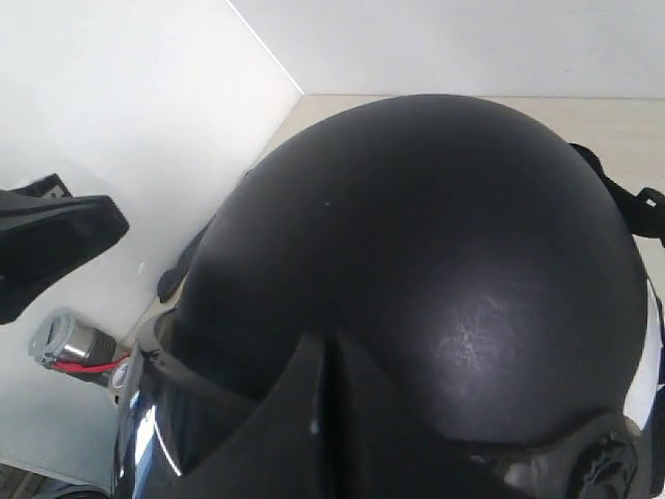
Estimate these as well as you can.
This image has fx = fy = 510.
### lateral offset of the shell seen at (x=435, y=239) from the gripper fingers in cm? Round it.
3 right

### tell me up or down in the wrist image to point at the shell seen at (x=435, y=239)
up

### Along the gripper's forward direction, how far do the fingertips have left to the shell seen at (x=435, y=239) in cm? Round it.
4

